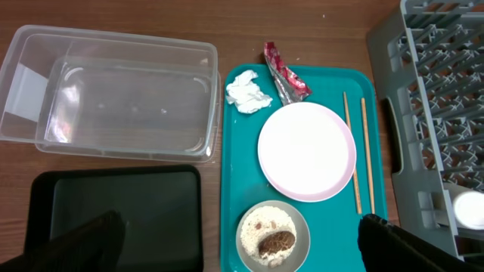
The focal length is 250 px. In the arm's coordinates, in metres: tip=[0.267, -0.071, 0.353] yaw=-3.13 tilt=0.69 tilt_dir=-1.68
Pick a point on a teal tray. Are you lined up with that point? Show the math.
Teal tray: at (234, 197)
Where the gripper would land, going straight down: (222, 200)
Gap right in the picture: about 0.023 m
Gap up in the picture: about 0.005 m
Picture right, in the arm's axes = (cos(yaw), sin(yaw)) = (cos(-3.13), sin(-3.13)) = (-1.000, -0.012)
Picture up, in the arm's axes = (-sin(yaw), cos(yaw)) = (0.012, -1.000)
Move = gap right * picture right + gap up * picture up = 0.023 * (-1.000, -0.012) + 0.005 * (0.012, -1.000) = (-0.023, -0.005) m
New position = tip + move = (0.267, -0.071) + (-0.023, -0.005) = (0.244, -0.076) m
Length of the move = sqrt((-0.023)^2 + (-0.005)^2) = 0.024 m
Lined up (within 0.02 m)? 0.024 >= 0.02, so no
